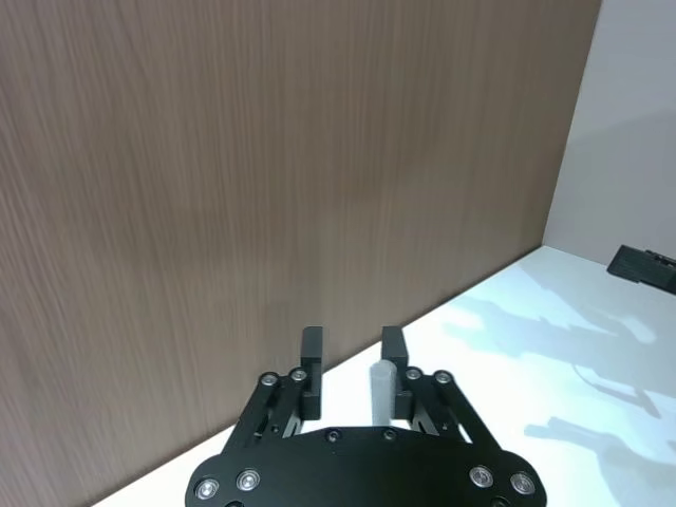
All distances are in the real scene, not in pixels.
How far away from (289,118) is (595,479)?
1.301 ft

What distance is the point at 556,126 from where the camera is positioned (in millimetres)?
638

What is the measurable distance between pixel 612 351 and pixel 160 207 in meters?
0.529

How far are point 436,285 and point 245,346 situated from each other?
0.289 metres

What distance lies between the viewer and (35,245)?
0.777 ft

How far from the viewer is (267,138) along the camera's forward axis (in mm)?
315

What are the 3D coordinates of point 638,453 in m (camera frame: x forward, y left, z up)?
(0.378, -0.274, -0.189)

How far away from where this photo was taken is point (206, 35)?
0.262 metres

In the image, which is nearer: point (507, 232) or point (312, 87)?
point (312, 87)

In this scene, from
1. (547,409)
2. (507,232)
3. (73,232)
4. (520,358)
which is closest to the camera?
(73,232)

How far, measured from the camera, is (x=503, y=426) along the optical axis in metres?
0.402

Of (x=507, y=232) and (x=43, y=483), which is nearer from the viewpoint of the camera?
(x=43, y=483)

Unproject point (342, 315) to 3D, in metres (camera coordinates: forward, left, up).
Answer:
(0.444, -0.003, -0.072)

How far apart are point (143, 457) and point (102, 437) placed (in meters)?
0.044

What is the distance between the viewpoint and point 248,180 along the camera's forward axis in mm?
316

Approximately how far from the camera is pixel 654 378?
462 mm

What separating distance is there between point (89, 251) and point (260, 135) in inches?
5.51

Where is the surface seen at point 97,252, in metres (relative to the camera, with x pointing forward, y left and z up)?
(0.260, 0.152, -0.004)

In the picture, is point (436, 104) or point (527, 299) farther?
point (527, 299)

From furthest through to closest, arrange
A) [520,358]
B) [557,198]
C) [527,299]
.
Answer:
1. [557,198]
2. [527,299]
3. [520,358]

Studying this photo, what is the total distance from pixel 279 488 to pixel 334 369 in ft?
1.150

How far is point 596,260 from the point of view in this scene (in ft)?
2.292

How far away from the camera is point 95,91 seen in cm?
23.2
